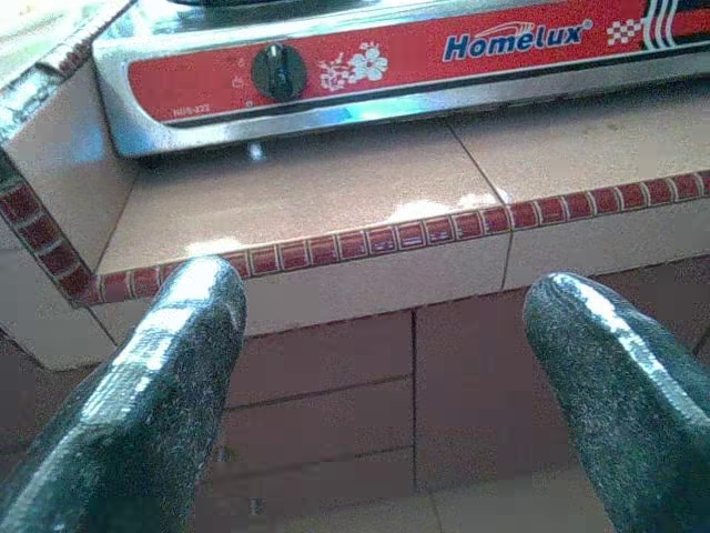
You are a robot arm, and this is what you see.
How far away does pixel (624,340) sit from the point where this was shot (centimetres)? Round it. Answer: Roughly 7 centimetres
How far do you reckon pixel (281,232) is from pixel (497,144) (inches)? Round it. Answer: Roughly 7 inches
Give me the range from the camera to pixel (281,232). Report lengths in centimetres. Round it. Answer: Roughly 31 centimetres
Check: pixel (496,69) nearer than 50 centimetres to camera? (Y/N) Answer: Y
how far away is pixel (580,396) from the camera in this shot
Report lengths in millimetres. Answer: Roughly 83 millimetres
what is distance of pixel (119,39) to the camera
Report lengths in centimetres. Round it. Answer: Roughly 33 centimetres
